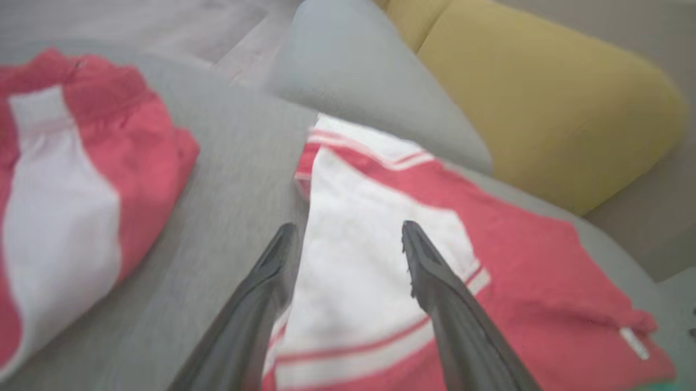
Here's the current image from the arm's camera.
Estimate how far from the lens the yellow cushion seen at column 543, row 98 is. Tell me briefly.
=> The yellow cushion seen at column 543, row 98 sits about 64.7 cm away.
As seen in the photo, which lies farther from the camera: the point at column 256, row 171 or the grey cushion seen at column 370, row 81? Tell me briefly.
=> The grey cushion seen at column 370, row 81, I'd say.
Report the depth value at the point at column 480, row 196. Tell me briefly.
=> The depth is 31.5 cm.
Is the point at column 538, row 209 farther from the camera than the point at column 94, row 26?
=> No
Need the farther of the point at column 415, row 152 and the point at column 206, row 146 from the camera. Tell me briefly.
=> The point at column 415, row 152, by depth.
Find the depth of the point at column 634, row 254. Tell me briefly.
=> Roughly 64.0 cm.
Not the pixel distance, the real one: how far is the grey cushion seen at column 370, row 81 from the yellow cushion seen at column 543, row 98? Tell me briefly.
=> Somewhere around 44.5 cm.
